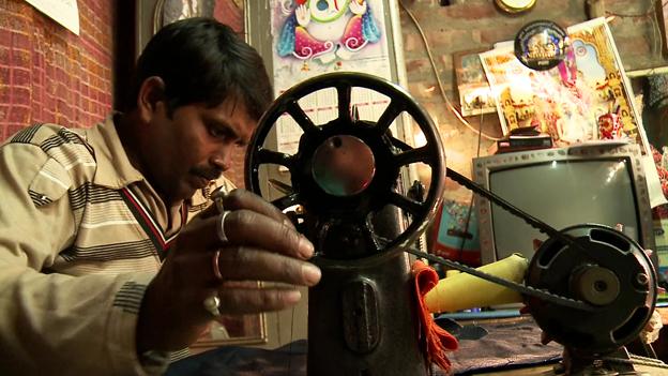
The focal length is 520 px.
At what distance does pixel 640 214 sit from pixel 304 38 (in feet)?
5.06

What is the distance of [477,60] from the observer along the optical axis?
9.35ft

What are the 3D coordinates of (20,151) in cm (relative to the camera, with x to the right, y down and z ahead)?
(-54, -6, 90)

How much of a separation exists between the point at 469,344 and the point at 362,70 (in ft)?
4.23

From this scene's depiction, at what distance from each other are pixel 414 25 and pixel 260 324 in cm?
186

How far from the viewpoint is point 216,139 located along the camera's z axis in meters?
1.19

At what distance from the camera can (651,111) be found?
2.70 meters

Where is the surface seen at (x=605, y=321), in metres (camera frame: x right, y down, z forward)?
(0.42, 0.21, 0.80)

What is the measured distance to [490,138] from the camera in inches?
111

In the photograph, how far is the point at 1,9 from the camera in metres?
1.52

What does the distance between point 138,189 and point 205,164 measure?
0.52 feet

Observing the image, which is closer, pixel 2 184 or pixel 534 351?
pixel 2 184

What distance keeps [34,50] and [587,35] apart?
262 centimetres

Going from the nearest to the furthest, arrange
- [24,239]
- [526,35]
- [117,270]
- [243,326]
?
[24,239] < [117,270] < [243,326] < [526,35]

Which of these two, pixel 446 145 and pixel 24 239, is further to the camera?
pixel 446 145

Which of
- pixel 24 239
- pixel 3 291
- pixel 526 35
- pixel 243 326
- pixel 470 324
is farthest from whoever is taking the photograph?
pixel 526 35

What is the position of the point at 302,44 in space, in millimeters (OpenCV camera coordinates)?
(-134, -608, 2195)

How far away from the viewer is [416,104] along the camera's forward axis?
73cm

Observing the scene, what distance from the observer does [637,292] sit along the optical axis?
0.80m

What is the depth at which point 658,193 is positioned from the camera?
2477 millimetres

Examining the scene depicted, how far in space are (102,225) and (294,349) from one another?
1.64 ft

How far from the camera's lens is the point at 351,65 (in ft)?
7.18

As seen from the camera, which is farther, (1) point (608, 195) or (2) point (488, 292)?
(1) point (608, 195)
